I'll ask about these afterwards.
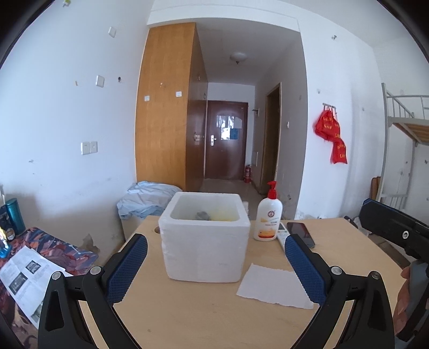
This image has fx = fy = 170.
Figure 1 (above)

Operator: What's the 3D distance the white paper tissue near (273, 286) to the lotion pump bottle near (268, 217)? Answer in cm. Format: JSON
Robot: {"value_cm": 21.3}
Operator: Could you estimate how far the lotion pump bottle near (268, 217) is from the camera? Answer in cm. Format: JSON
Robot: {"value_cm": 47.8}
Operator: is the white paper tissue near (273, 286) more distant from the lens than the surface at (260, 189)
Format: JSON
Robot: {"value": false}
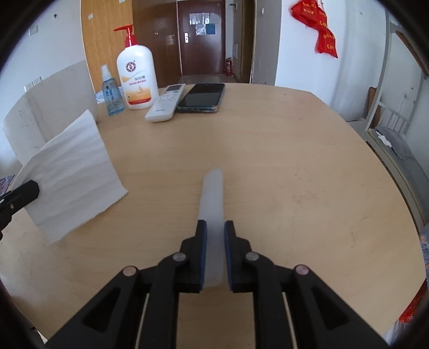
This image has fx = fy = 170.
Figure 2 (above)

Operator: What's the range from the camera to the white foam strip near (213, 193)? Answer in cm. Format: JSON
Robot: {"value_cm": 15.0}
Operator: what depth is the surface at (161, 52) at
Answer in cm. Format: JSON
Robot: {"value_cm": 168.6}
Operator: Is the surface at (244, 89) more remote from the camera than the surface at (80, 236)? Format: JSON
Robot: {"value": true}
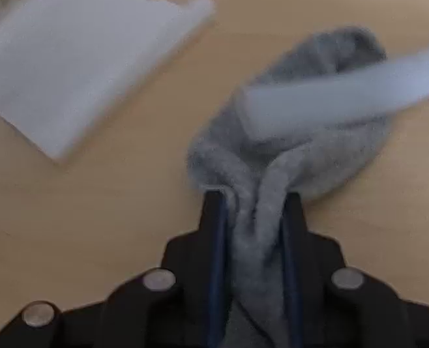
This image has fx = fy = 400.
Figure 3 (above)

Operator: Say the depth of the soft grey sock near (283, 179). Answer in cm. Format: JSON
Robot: {"value_cm": 12.7}
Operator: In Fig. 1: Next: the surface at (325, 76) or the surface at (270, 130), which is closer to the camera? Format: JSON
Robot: {"value": "surface at (325, 76)"}
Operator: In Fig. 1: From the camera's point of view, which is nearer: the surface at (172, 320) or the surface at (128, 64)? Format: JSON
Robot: {"value": "surface at (172, 320)"}
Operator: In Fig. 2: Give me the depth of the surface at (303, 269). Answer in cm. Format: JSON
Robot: {"value_cm": 6.5}
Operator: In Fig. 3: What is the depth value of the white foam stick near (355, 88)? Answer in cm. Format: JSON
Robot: {"value_cm": 14.9}
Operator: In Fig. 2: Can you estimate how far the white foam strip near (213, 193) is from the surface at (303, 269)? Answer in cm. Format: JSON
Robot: {"value_cm": 10.2}
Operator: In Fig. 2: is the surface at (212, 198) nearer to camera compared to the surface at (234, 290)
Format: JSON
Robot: {"value": false}
